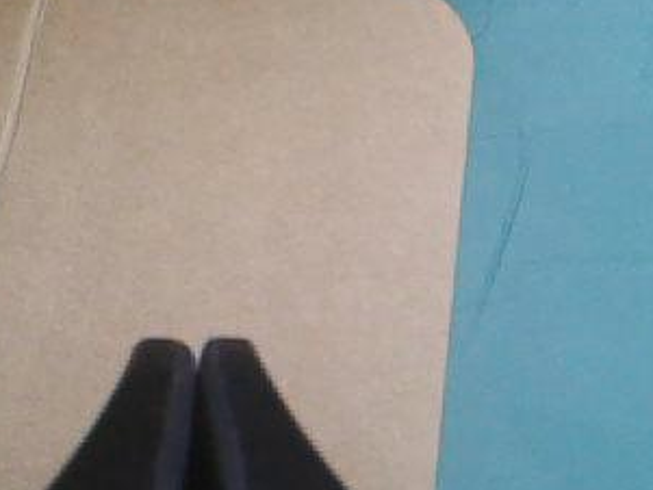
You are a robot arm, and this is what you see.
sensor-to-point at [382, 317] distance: 21.4 centimetres
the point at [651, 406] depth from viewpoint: 20.8 centimetres
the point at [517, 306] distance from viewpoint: 21.2 centimetres
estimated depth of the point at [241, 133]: 22.1 centimetres
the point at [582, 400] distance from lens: 20.8 centimetres
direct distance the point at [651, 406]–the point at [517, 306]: 2.8 centimetres
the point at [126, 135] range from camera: 22.0 centimetres
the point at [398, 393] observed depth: 21.1 centimetres
